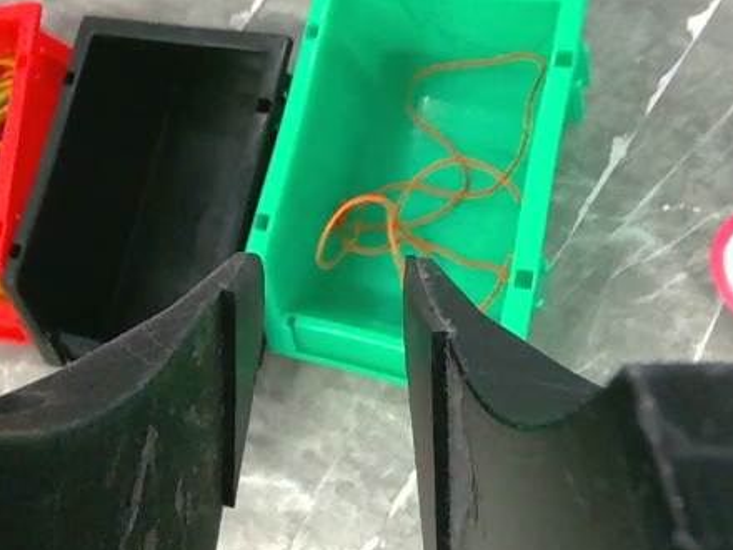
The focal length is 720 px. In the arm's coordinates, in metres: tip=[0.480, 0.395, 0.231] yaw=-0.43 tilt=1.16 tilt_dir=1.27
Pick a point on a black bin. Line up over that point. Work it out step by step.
Black bin: at (142, 197)
Where the gripper would land: (481, 336)
Error right in the image ~ -0.193 m
Error up in the image ~ 0.082 m
Image right, in the arm's axes = (cos(yaw), sin(yaw)) = (cos(-0.43), sin(-0.43)) = (0.909, -0.417)
Image up, in the arm's axes = (-sin(yaw), cos(yaw)) = (0.417, 0.909)
Move = error right * image right + error up * image up = -0.193 * (0.909, -0.417) + 0.082 * (0.417, 0.909) = (-0.141, 0.155) m
New position = tip + move = (0.480, 0.395) + (-0.141, 0.155) = (0.339, 0.550) m
Distance to move = sqrt((-0.141)**2 + 0.155**2) = 0.210 m
Lined up already (within 0.02 m)? 0.210 >= 0.02, so no
